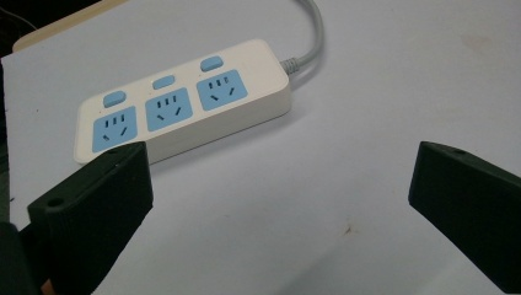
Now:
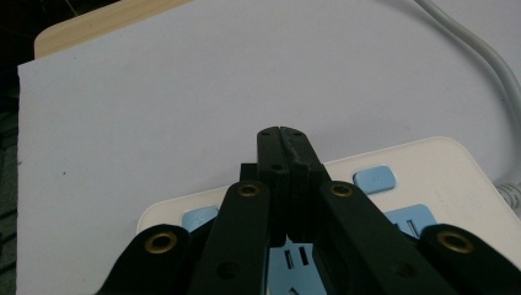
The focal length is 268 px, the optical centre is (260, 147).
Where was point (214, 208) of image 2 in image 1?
[120, 91]
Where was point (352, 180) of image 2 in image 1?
[200, 66]
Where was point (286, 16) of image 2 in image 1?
out of view
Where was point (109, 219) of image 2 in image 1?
[68, 128]
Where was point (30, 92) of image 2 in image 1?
[10, 72]
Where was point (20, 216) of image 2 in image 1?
[8, 137]
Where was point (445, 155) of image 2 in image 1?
[253, 46]
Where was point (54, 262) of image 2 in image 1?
[32, 154]
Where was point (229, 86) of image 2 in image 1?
[149, 46]
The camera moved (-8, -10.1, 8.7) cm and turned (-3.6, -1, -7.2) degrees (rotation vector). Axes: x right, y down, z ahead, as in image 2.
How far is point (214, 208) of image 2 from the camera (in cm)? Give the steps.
Same point in image 1: (120, 91)
Lens distortion: small
Corrected for the turn = (120, 91) rotated by (3.6, 1, 7.2) degrees = (133, 57)
Parallax in y = 57 - 208 = -151 px
Pixels from centre = 57 - 147 = -90 px
Depth = (focal length × move down - pixels from centre × move ahead) / parallax = (268 × (-10.1) - (-90) × 8.7) / (-151) = (-2706.8 - (-783)) / (-151) = -1923.8 / (-151) = 12.7 cm
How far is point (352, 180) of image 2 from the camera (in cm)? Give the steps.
Same point in image 1: (200, 66)
Lens distortion: small
Corrected for the turn = (200, 66) rotated by (3.6, 1, 7.2) degrees = (215, 41)
Parallax in y = 41 - 180 = -139 px
Pixels from centre = 41 - 147 = -106 px
Depth = (focal length × move down - pixels from centre × move ahead) / parallax = (268 × (-10.1) - (-106) × 8.7) / (-139) = (-2706.8 - (-922.2)) / (-139) = -1784.6 / (-139) = 12.8 cm
